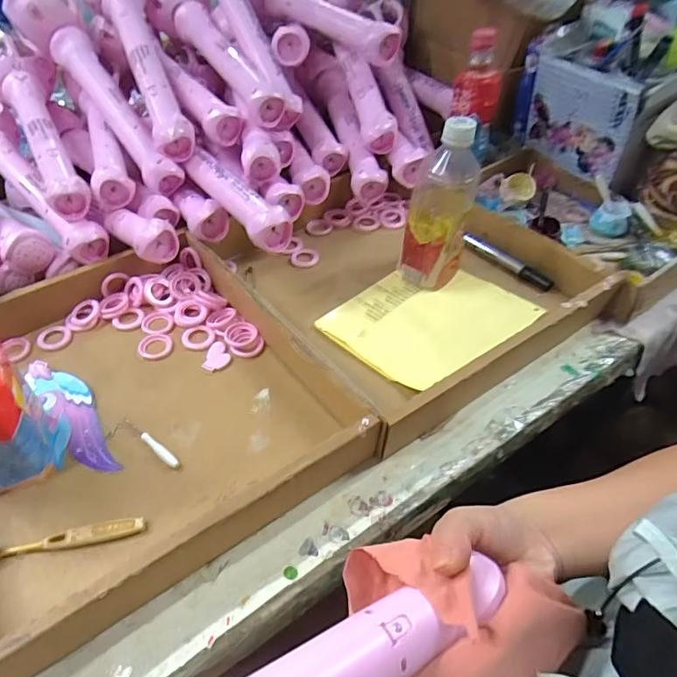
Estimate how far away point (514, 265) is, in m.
0.62
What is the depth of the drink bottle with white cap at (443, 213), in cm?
55.6
